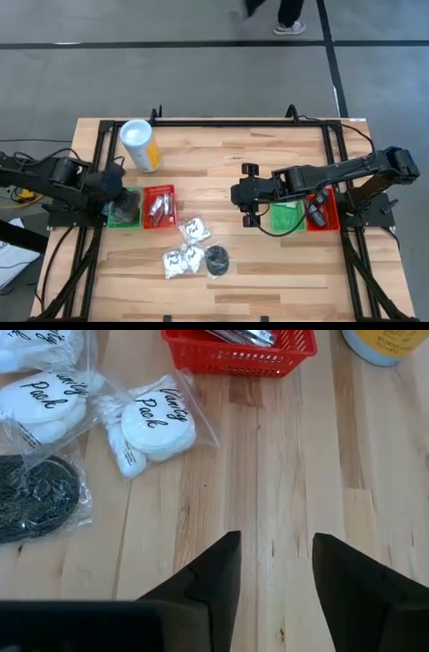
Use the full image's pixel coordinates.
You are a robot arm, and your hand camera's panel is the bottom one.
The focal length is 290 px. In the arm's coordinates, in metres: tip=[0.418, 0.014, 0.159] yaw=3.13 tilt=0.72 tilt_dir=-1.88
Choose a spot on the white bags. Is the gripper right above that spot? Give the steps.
White bags: pixel (146, 419)
Spot straight below the gripper: (214, 569)
Offset right in the picture ≈ -0.069 m
Offset up in the picture ≈ 0.127 m
Picture right, in the arm's axes = (cos(yaw), sin(yaw)) = (cos(3.13), sin(3.13)) = (-1.000, 0.012)
Picture up, in the arm's axes = (-sin(yaw), cos(yaw)) = (-0.012, -1.000)
Move = offset right × picture right + offset up × picture up = -0.069 × (-1.000, 0.012) + 0.127 × (-0.012, -1.000) = (0.067, -0.128) m
Goal = tip + move = (0.418, 0.014) + (0.067, -0.128) = (0.485, -0.114) m
Length of the move = √(0.067² + (-0.128)²) = 0.144 m
Lined up (within 0.02 m)? 0.144 ≥ 0.02, so no
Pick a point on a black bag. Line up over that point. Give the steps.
Black bag: pixel (17, 500)
Spot straight below the gripper: (214, 569)
Offset right in the picture ≈ -0.162 m
Offset up in the picture ≈ 0.050 m
Picture right, in the arm's axes = (cos(yaw), sin(yaw)) = (cos(3.13), sin(3.13)) = (-1.000, 0.012)
Picture up, in the arm's axes = (-sin(yaw), cos(yaw)) = (-0.012, -1.000)
Move = offset right × picture right + offset up × picture up = -0.162 × (-1.000, 0.012) + 0.050 × (-0.012, -1.000) = (0.161, -0.052) m
Goal = tip + move = (0.418, 0.014) + (0.161, -0.052) = (0.579, -0.038) m
Length of the move = √(0.161² + (-0.052)²) = 0.169 m
Lined up before moving (within 0.02 m)? 0.169 ≥ 0.02, so no
